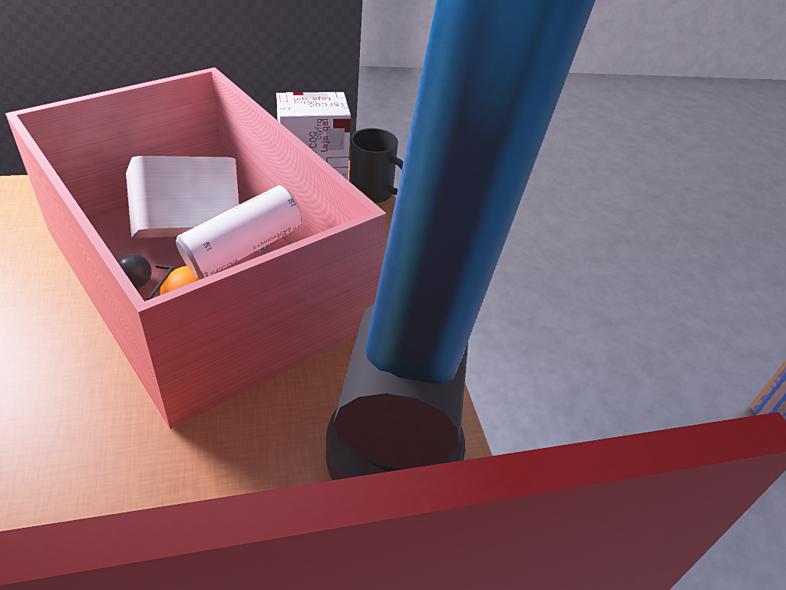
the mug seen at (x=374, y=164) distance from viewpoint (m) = 0.91
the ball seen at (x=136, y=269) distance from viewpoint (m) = 0.75
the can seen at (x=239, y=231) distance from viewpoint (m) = 0.68
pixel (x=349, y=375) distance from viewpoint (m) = 0.53
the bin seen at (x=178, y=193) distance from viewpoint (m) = 0.72
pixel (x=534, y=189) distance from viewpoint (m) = 2.63
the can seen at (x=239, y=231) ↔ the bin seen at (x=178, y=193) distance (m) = 0.10
